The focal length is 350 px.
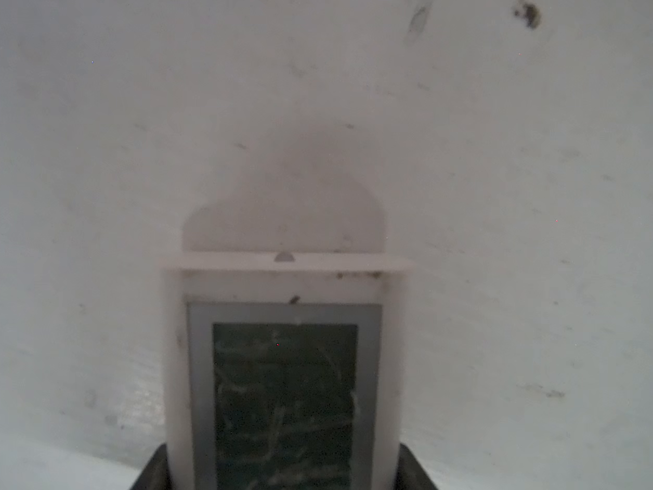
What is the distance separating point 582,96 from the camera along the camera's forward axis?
3.28 inches

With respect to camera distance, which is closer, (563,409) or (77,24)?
(77,24)

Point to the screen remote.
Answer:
[281,369]

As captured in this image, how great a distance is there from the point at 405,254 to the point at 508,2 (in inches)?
2.02

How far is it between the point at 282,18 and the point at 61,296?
0.075 m

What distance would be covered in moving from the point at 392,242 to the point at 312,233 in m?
0.018

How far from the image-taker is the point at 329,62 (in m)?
0.075

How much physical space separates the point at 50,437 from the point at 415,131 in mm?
112

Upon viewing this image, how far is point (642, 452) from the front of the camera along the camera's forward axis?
0.329 feet

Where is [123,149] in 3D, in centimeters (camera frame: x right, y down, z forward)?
(-4.4, -1.9, 7.1)

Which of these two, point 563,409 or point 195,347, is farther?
point 563,409

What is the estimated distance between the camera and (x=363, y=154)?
79mm

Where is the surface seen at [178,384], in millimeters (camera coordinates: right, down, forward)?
(-29, 26, 65)

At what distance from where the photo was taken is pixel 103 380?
0.079 metres

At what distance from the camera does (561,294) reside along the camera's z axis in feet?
0.296

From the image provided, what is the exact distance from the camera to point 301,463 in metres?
0.071

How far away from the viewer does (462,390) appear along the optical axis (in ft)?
0.301
